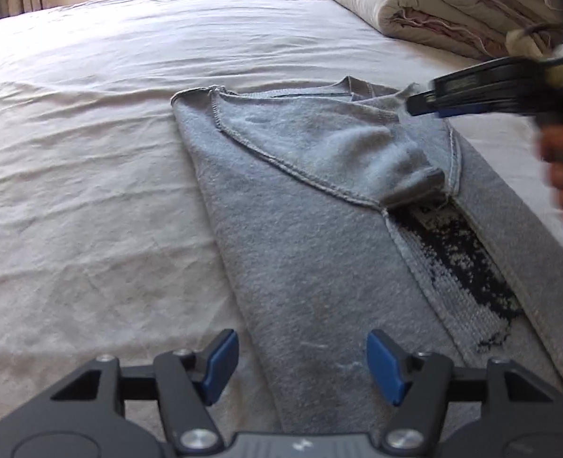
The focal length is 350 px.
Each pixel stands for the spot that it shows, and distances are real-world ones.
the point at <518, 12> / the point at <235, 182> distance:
0.815 m
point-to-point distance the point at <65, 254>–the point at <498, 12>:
0.890 m
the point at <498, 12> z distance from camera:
0.571 m
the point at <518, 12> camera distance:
0.563 m
